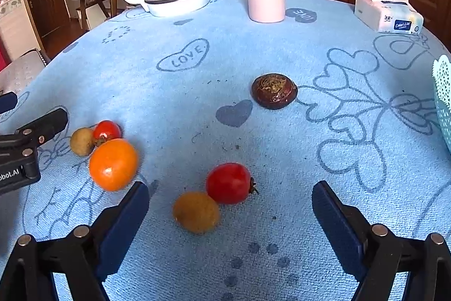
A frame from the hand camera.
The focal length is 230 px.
Measured across, the red fruit near x=230, y=183 comes to 30 millimeters.
In this image, the depth of the tissue box near x=395, y=17 is roughly 292 millimeters.
The 3D distance between the tissue box near x=395, y=17 and the dark fruit near x=272, y=90 comes to 323 millimeters.
In this image, the depth of the dark fruit near x=272, y=90 is roughly 195 millimeters.
The distance between the camera and the red fruit near x=230, y=183 comes out to 133 millimeters.
